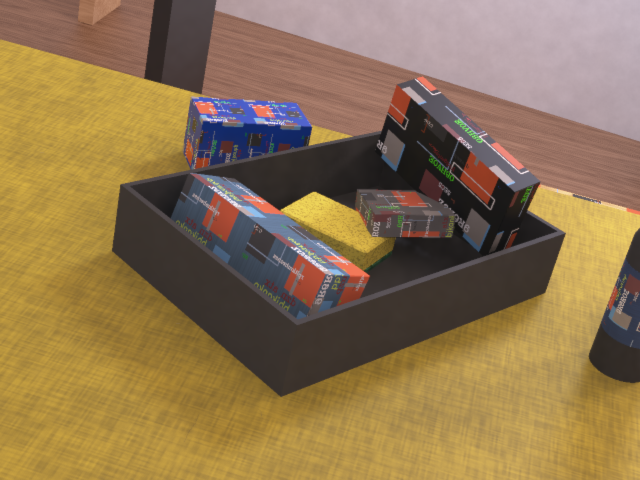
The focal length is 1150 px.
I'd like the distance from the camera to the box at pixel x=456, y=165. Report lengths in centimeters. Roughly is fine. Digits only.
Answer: 119
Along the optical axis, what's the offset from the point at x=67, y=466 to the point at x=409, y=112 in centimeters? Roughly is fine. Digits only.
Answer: 37
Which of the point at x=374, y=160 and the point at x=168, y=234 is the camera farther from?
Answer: point at x=374, y=160
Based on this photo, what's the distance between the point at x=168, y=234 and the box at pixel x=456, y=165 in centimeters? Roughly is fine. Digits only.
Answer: 32
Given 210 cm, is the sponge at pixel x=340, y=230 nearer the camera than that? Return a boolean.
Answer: true
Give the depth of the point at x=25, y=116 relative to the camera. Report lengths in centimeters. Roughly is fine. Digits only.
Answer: 136
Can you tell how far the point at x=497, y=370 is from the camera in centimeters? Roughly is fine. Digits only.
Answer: 108
